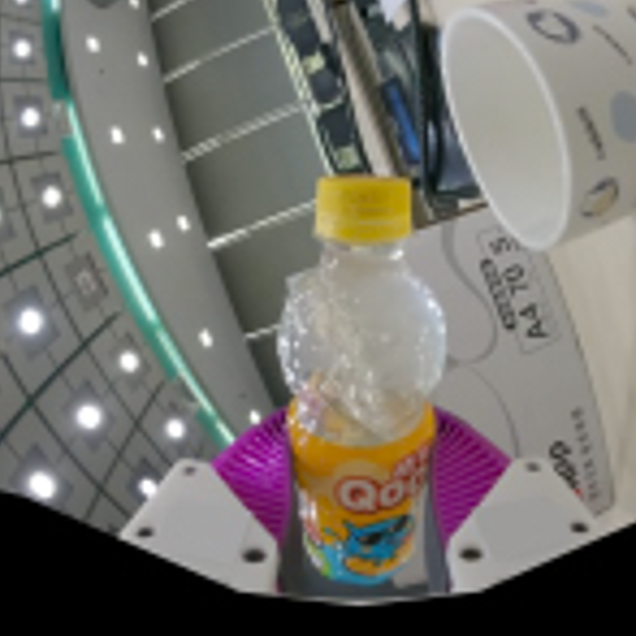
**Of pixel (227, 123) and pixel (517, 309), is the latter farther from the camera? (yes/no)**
No

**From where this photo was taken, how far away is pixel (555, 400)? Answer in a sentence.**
Along the camera's viewing axis, pixel (555, 400) is 0.26 metres out.

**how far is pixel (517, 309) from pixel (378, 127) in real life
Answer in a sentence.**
Going straight from pixel (378, 127) to pixel (517, 309) covers 1.32 metres.

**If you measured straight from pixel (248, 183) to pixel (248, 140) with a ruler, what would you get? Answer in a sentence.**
The real-world distance between pixel (248, 183) and pixel (248, 140) is approximately 0.61 metres.

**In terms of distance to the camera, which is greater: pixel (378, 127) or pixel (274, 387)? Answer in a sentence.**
Out of pixel (378, 127) and pixel (274, 387), the one further from the camera is pixel (274, 387).

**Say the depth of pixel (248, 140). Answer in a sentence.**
Along the camera's viewing axis, pixel (248, 140) is 4.76 metres out.

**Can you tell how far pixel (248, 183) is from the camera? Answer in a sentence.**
Judging by eye, pixel (248, 183) is 4.93 metres from the camera.

